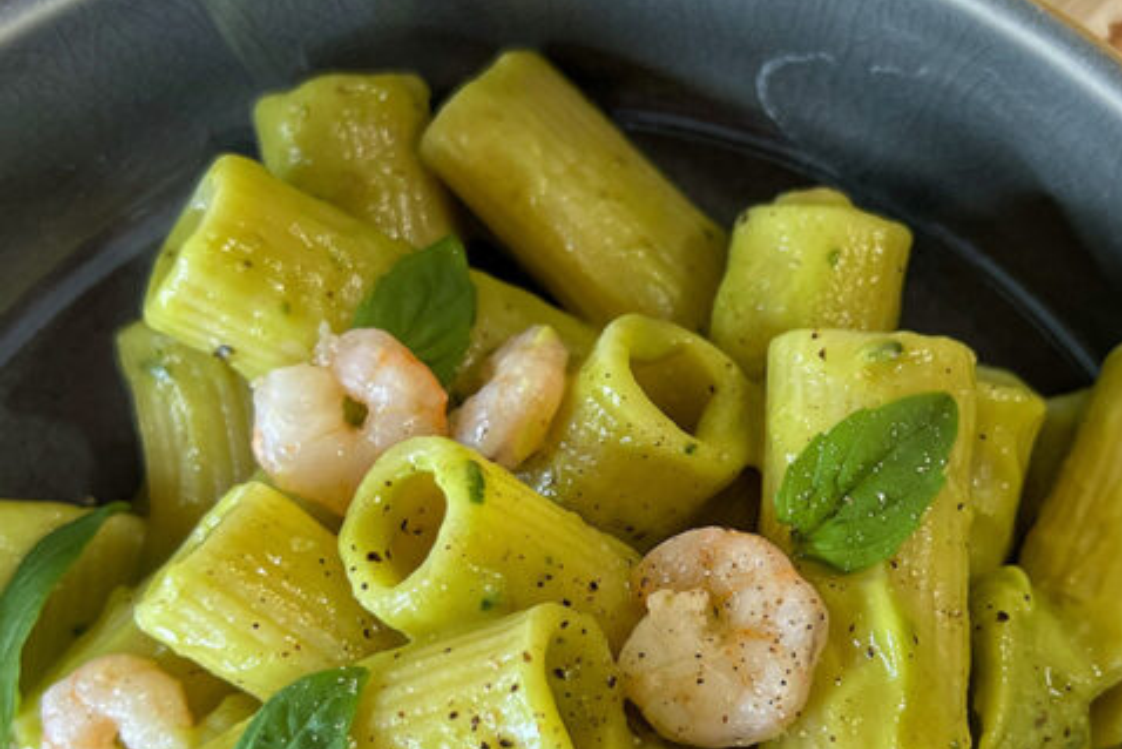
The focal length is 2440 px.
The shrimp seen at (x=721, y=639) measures 2.1 cm across.
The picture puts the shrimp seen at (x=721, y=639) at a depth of 26.6 cm.
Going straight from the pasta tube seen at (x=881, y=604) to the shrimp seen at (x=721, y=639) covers 1.8 cm.
